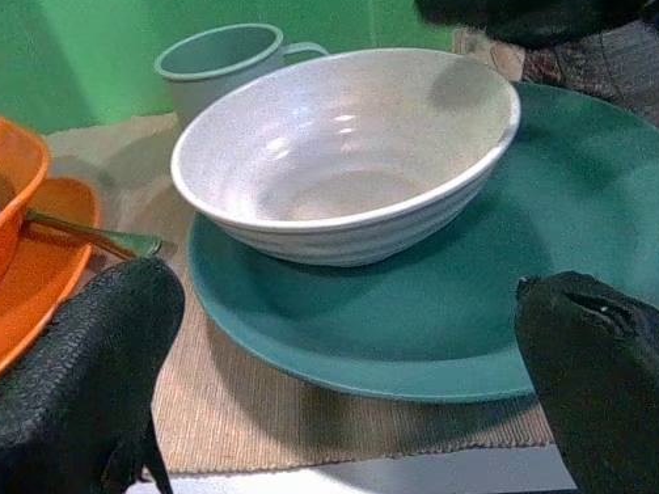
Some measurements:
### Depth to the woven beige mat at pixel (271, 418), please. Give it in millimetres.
Approx. 215 mm

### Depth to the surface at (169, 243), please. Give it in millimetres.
Approx. 303 mm

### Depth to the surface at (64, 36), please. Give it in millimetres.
Approx. 402 mm

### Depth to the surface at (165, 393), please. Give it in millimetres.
Approx. 231 mm

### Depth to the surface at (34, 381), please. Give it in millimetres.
Approx. 60 mm

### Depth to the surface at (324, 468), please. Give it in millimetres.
Approx. 199 mm

